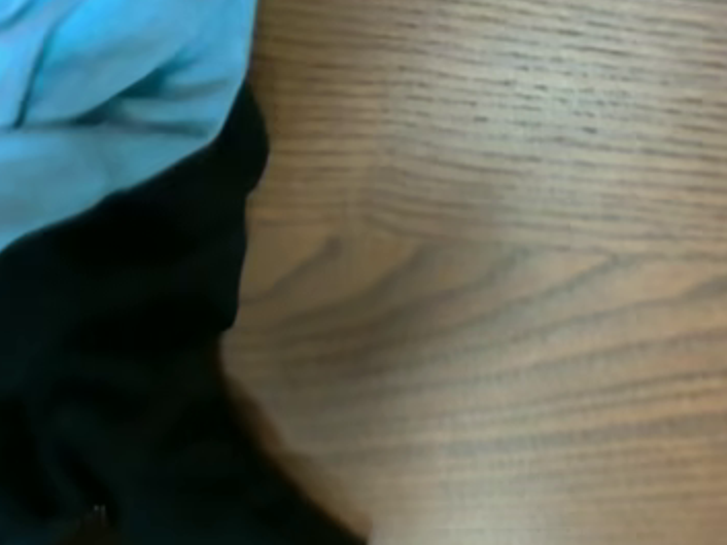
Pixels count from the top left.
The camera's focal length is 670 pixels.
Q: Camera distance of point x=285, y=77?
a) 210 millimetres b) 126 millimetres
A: a
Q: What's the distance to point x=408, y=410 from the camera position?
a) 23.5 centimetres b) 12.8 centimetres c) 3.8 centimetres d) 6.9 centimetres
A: a
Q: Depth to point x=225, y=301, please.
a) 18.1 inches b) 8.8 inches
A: b
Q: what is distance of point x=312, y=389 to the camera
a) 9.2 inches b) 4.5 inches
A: a
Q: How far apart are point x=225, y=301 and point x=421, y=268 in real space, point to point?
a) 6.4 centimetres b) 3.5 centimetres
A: a
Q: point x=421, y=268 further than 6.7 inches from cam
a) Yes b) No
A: a
